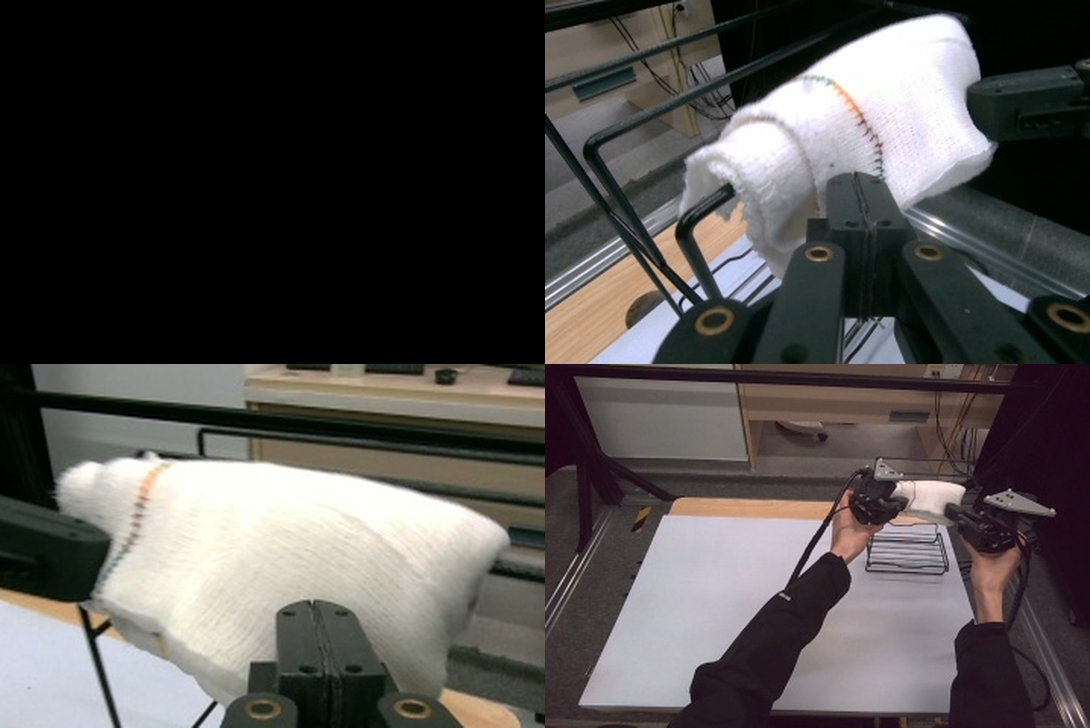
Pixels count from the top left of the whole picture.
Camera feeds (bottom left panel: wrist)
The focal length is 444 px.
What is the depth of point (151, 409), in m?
1.151
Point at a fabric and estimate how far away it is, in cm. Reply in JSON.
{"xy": [292, 556], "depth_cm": 12.5}
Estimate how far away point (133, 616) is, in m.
0.138
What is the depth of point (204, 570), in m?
0.132
